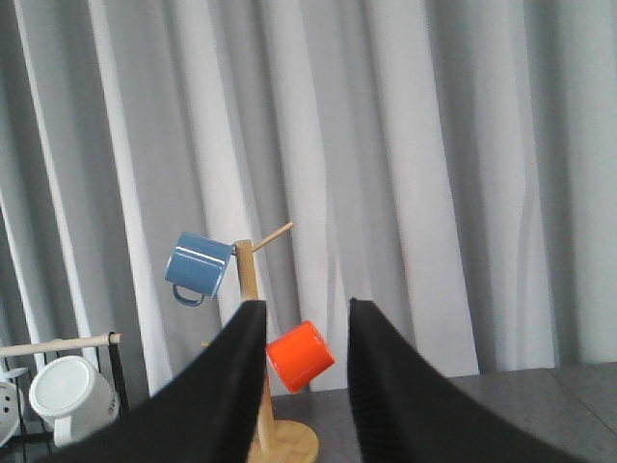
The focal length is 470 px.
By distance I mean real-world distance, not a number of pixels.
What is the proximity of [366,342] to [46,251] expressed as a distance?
2.785 feet

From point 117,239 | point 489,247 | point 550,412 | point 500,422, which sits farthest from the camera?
point 117,239

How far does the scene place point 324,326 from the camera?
793 millimetres

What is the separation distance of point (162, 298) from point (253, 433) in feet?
2.535

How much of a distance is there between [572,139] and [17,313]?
3.100ft

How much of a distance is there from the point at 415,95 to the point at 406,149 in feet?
0.261

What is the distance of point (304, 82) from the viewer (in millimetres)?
726

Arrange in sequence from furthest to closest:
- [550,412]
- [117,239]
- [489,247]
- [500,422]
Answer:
[117,239]
[489,247]
[550,412]
[500,422]

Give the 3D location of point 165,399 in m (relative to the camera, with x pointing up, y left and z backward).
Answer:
(-0.028, 0.021, -0.073)

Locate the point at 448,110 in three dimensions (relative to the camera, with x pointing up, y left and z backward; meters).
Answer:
(0.172, -0.226, -0.749)

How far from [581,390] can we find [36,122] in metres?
0.933

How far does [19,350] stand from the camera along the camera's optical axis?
0.667 m

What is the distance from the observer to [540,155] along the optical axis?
0.749 metres

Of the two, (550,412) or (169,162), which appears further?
(169,162)

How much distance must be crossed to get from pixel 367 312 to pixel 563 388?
75.5 cm

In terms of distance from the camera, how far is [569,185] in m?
0.746

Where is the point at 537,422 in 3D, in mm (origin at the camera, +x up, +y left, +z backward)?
(-272, -313, -646)

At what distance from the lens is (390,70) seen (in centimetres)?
71.6

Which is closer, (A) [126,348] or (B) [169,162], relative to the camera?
(B) [169,162]

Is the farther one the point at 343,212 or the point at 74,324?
the point at 74,324

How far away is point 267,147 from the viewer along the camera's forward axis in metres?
0.776

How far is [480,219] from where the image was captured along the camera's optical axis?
0.762 m

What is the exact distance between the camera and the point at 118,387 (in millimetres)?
691
